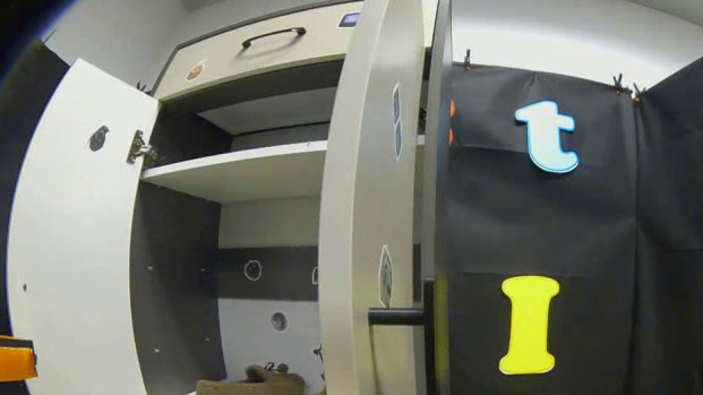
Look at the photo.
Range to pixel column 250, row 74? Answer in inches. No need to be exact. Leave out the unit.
22
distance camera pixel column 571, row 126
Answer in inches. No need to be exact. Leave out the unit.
38
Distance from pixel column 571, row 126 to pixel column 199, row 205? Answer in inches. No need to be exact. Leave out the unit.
42
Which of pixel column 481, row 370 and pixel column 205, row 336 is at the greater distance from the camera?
pixel column 481, row 370
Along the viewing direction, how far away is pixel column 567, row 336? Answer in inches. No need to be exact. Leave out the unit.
31
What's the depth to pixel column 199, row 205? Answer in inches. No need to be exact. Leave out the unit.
30
